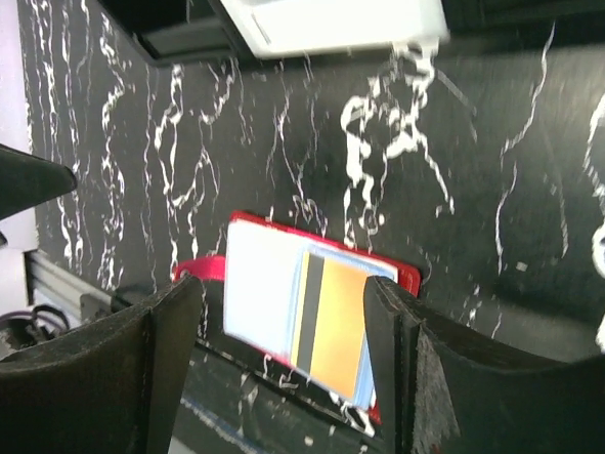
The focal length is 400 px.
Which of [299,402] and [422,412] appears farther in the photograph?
[299,402]

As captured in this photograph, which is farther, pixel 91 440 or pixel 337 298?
pixel 337 298

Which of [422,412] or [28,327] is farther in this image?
[28,327]

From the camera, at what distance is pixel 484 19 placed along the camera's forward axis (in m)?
0.17

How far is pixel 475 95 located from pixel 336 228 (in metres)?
0.11

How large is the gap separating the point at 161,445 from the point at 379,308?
0.228 feet

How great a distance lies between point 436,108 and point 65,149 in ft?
1.61

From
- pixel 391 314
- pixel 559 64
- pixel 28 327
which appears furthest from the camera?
pixel 28 327

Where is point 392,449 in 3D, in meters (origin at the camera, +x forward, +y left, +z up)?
(0.105, -0.024, -0.059)

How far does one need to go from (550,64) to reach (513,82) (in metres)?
0.02

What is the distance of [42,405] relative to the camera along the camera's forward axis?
0.174ft

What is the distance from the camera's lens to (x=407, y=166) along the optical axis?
0.747 ft

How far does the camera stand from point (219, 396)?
37.3cm

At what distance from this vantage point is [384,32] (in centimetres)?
19.5

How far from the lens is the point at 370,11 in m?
0.19

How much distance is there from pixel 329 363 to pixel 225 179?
0.537 feet

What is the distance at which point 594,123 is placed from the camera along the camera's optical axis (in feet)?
0.56

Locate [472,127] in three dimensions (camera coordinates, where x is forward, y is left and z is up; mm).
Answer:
(204, -86, 50)

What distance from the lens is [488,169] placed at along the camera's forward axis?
0.659 feet

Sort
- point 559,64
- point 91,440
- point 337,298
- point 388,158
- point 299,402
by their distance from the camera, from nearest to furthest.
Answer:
1. point 91,440
2. point 559,64
3. point 388,158
4. point 337,298
5. point 299,402

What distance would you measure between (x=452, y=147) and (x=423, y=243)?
55 millimetres

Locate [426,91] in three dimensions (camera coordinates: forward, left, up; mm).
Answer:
(217, -66, 72)

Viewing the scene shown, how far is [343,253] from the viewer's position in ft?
0.84
